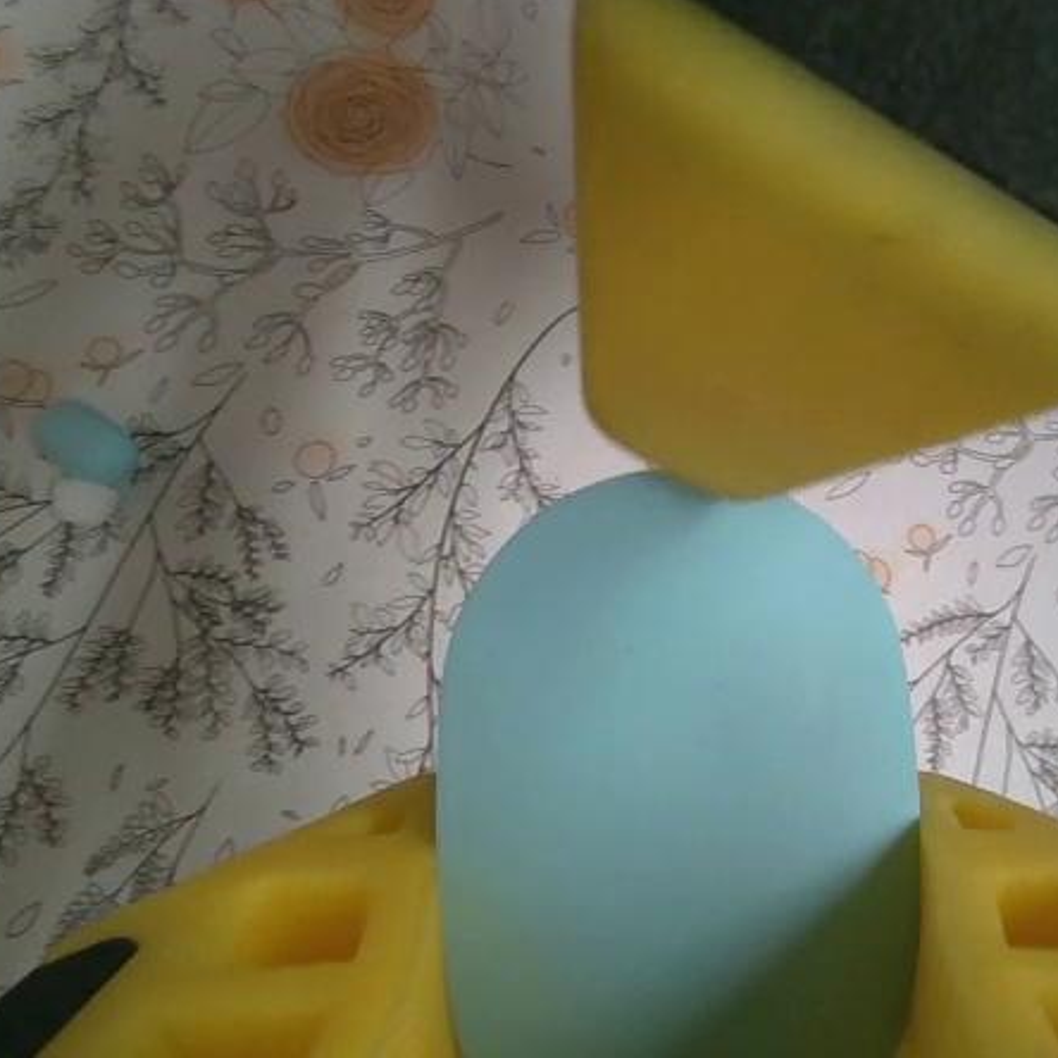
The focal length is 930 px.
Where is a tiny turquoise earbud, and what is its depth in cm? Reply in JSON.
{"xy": [94, 456], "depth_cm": 19.5}
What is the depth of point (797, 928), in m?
0.072
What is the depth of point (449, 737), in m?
0.073
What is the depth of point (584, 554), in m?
0.076
